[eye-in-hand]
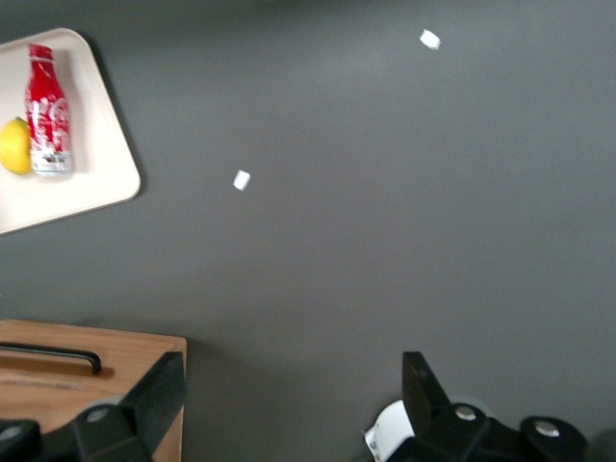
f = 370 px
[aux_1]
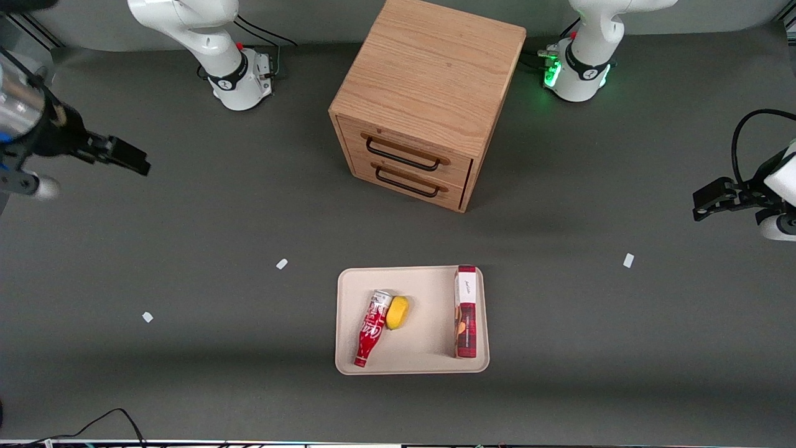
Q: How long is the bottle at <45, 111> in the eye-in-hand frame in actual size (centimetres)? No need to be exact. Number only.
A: 19
